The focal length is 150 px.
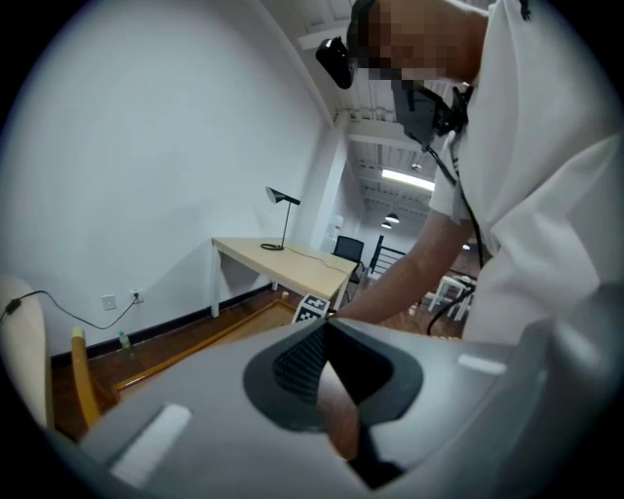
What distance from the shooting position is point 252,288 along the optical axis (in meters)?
1.563

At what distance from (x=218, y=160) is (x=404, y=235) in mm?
5566

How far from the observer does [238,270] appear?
1.304 meters

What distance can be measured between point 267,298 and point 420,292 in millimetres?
1689

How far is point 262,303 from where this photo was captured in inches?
61.28

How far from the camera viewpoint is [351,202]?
13.929 ft

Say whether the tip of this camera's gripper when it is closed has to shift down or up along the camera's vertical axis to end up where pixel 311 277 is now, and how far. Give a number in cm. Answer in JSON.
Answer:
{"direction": "down", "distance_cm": 11.2}

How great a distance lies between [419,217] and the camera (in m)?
4.565

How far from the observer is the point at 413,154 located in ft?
7.384

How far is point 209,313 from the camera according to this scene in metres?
1.081

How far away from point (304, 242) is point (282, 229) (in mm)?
423

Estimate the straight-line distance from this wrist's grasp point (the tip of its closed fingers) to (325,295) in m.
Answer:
0.566

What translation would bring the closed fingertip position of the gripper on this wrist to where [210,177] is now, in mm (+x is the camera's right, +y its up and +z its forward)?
(-716, 528, 703)

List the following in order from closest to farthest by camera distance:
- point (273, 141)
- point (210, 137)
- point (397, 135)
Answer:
point (210, 137), point (273, 141), point (397, 135)

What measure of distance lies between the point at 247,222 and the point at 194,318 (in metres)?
0.948

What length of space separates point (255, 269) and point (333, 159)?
183.3 cm

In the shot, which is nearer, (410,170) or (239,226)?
(239,226)

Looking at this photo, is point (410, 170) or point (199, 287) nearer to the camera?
point (199, 287)

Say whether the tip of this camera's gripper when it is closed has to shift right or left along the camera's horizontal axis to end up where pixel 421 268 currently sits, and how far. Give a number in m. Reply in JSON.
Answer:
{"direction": "right", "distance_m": 0.223}

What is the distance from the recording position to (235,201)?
106.4cm

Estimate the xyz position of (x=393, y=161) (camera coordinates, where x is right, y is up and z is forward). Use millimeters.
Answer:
(1770, 1966, 2813)

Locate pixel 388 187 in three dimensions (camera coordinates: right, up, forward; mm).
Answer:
(2400, 1979, 4320)

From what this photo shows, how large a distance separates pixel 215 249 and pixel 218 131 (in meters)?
0.840

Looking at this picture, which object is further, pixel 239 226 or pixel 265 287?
pixel 265 287

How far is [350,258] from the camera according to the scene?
2341 mm

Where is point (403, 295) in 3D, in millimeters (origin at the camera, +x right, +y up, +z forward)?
(187, -102, 277)

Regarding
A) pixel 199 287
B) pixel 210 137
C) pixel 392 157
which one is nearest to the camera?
pixel 210 137
